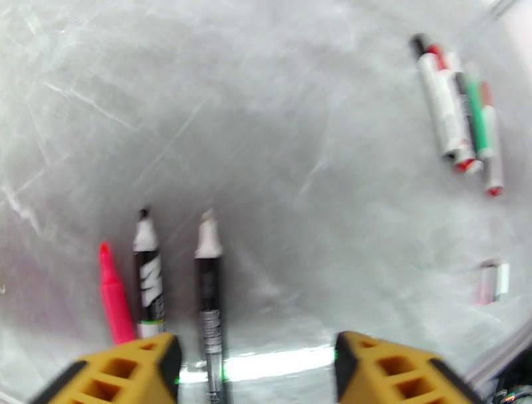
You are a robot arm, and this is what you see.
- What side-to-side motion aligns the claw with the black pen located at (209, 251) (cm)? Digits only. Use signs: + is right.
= -3
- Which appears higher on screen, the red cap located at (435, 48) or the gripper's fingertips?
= the red cap located at (435, 48)
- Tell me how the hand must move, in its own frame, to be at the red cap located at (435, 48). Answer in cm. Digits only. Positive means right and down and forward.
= 19, -14, 22
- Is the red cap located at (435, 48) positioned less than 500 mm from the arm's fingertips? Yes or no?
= yes
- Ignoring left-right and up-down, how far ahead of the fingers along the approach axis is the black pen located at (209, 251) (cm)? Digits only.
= 8
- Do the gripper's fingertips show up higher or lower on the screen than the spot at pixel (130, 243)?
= lower
